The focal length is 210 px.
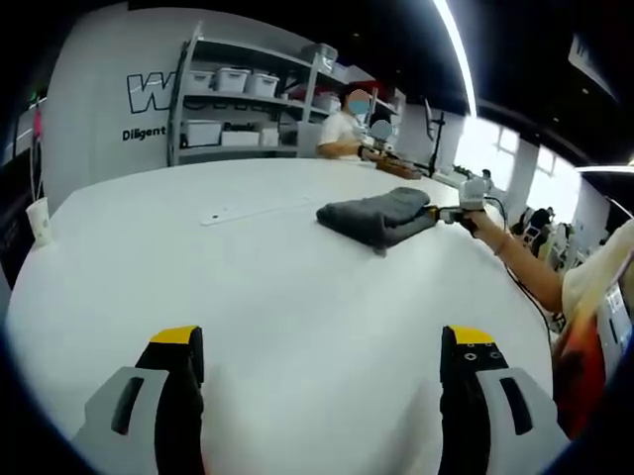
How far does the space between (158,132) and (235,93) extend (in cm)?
95.4

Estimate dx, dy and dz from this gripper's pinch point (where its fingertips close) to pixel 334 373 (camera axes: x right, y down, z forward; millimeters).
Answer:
(13, 55, 15)

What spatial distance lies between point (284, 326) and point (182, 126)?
7.508 feet

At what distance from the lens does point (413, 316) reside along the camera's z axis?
20.6cm

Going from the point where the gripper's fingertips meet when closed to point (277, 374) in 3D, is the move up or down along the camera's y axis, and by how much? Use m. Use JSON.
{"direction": "down", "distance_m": 0.051}

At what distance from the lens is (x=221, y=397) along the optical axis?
4.00 inches

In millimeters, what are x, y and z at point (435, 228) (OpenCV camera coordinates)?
(291, -25, 481)

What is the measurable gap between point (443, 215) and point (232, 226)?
1.587 feet

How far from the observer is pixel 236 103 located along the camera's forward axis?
203.7 centimetres

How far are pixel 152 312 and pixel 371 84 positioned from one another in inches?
196.89

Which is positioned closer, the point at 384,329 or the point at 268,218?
the point at 384,329

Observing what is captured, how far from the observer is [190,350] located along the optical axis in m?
0.074

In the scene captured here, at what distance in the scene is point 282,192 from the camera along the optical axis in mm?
508

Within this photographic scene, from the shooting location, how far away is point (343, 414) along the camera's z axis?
0.108 metres

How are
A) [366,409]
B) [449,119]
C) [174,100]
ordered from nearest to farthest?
1. [366,409]
2. [174,100]
3. [449,119]

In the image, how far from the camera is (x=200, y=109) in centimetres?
175.7

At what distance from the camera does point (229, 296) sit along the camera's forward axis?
19.0cm

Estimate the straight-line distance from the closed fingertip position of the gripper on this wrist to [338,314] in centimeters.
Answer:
7.9

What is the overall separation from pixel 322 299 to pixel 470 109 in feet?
19.089

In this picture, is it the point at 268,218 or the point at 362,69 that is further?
the point at 362,69

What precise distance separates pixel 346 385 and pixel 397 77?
208.39 inches

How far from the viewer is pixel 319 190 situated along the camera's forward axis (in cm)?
57.0

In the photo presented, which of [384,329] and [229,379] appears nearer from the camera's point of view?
[229,379]

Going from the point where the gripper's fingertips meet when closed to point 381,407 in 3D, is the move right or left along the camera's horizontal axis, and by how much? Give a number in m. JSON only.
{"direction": "right", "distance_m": 0.047}

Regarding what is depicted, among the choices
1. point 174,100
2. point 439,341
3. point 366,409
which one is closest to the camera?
point 366,409

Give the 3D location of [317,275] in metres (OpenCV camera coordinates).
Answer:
(-0.004, 0.044, 0.246)

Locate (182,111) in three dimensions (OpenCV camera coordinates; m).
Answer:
(-1.502, -1.376, 1.603)
